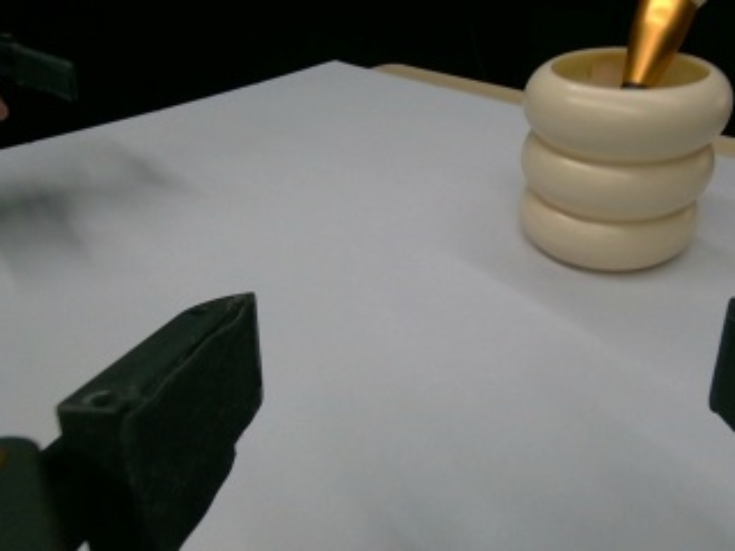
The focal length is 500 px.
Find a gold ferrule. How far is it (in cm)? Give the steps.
Pixel: (648, 65)
Edges: (631, 34), (679, 50)
Span in the image = √((679 - 631)² + (50 - 34)²) = 51 px
True span ≈ 2.6 cm
Distance = focal length × true span / span in the image = 500 × 2.6 / 51 = 25.5 cm
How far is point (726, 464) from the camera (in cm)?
18.1
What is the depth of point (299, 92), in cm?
58.2
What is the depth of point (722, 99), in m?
0.235
